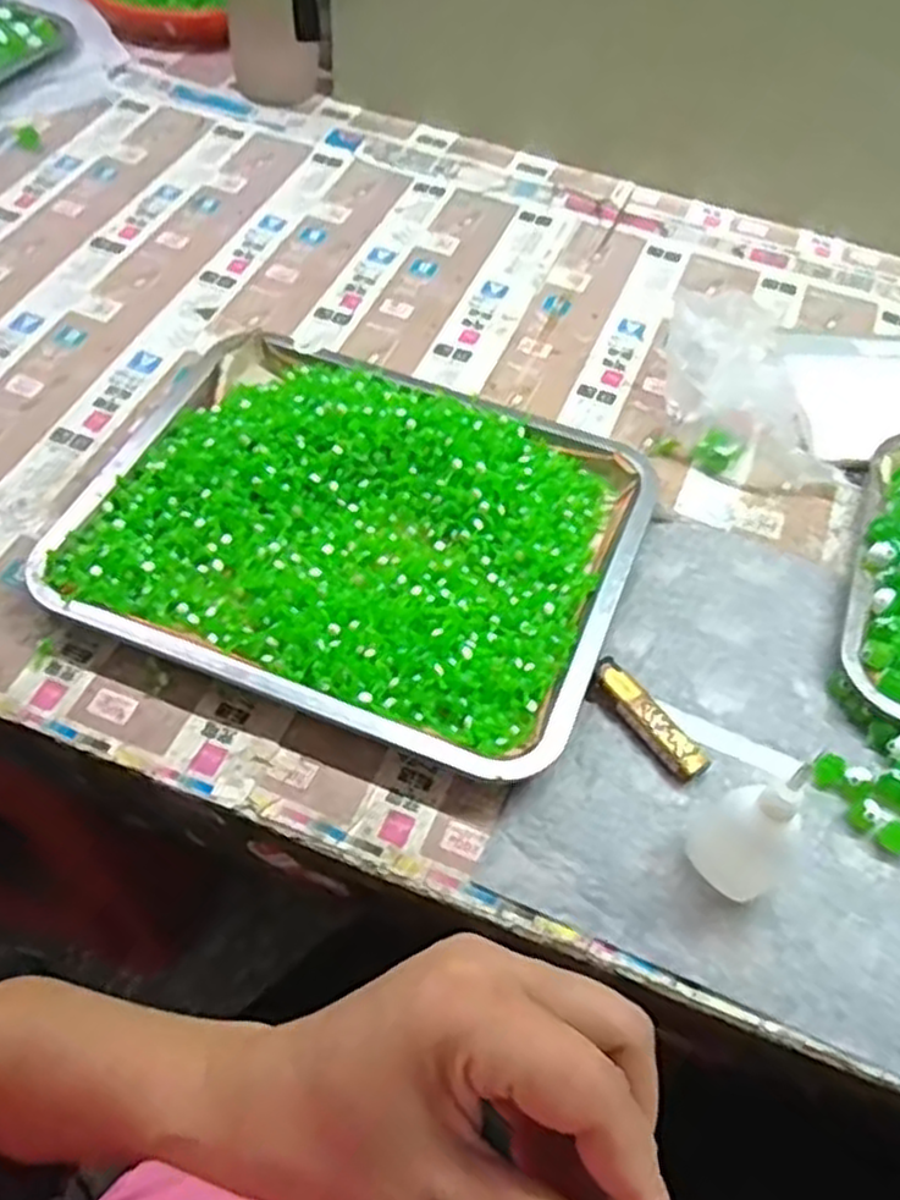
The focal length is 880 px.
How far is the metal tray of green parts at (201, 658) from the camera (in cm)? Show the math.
Edge pixels: (48, 525), (575, 724)
True size ≈ 33.1 cm
Size in the image = √((575 − 48)² + (724 − 525)²) = 563 px
Depth = focal length × true size / size in the image = 880 × 33.1 / 563 = 51.7 cm
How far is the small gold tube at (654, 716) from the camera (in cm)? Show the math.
Edge pixels: (597, 667), (699, 776)
True size ≈ 7.9 cm
Size in the image = √((699 − 597)² + (776 − 667)²) = 149 px
Depth = focal length × true size / size in the image = 880 × 7.9 / 149 = 46.7 cm
